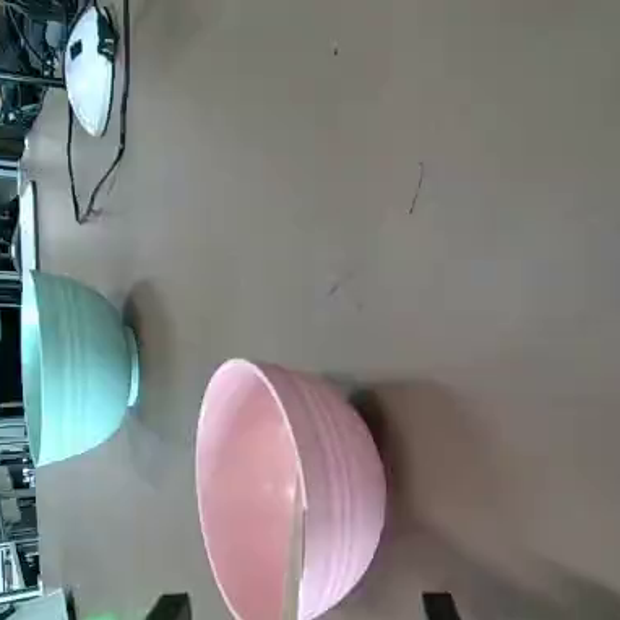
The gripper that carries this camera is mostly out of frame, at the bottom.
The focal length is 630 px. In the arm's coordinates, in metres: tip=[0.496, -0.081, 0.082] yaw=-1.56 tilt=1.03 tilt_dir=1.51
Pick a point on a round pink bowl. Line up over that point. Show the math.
Round pink bowl: at (273, 455)
Spot straight below the gripper: (551, 553)
Offset right in the image ~ -0.156 m
Offset up in the image ~ 0.014 m
Image right, in the arm's axes = (cos(yaw), sin(yaw)) = (cos(-1.56), sin(-1.56)) = (0.011, -1.000)
Image up, in the arm's axes = (-sin(yaw), cos(yaw)) = (1.000, 0.011)
Move = offset right * image right + offset up * image up = -0.156 * (0.011, -1.000) + 0.014 * (1.000, 0.011) = (0.012, 0.156) m
New position = tip + move = (0.496, -0.081) + (0.012, 0.156) = (0.508, 0.075) m
Distance to move = sqrt(0.012**2 + 0.156**2) = 0.156 m
Lined up to begin with (within 0.02 m)? 0.156 >= 0.02, so no
